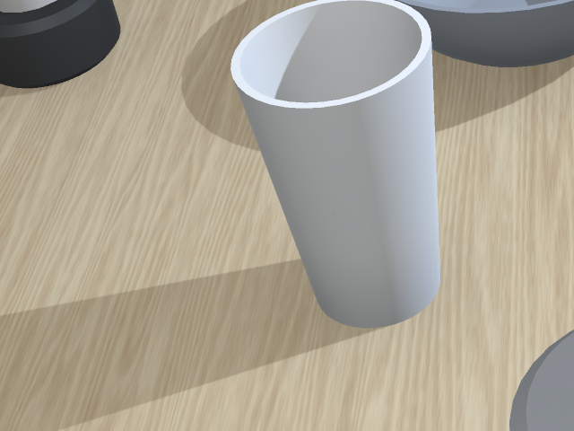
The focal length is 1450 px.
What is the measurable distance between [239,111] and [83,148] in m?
0.070

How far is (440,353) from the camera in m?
0.493

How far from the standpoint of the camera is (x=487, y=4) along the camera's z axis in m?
0.656

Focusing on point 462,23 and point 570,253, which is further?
point 462,23

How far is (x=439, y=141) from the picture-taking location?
0.588 m

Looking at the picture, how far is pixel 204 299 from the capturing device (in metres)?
0.539

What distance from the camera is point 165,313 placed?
537 mm

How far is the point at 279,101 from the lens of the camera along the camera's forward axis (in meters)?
0.447

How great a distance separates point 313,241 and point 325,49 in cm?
6.7

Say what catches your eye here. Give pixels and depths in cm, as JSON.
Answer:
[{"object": "cup", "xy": [351, 150], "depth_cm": 45.2}]

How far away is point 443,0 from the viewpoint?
0.660m

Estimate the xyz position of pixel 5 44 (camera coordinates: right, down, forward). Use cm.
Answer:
(-12.9, -7.9, 66.5)

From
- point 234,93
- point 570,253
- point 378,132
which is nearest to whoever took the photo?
point 378,132

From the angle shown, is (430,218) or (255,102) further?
(430,218)

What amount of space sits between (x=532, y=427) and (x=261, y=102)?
0.170m

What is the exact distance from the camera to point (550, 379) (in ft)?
1.061

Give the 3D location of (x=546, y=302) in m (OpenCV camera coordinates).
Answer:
(0.090, 0.030, 0.503)

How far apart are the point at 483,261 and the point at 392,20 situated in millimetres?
100
